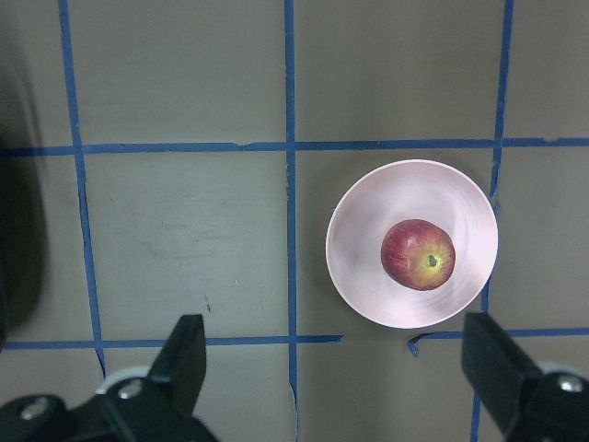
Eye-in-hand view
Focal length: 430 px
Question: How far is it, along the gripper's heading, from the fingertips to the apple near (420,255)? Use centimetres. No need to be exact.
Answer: 28 centimetres.

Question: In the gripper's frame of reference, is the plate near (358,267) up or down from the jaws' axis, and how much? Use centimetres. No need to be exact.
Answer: 9 centimetres down.

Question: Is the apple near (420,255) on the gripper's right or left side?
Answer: Right.

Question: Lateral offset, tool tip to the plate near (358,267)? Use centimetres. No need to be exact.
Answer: 5 centimetres right.

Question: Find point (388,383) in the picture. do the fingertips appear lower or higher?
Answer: Higher.

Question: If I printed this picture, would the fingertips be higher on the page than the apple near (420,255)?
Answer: No.

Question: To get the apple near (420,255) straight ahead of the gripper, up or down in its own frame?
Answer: Down.

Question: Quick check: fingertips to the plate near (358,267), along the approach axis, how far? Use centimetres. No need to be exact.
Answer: 34 centimetres.

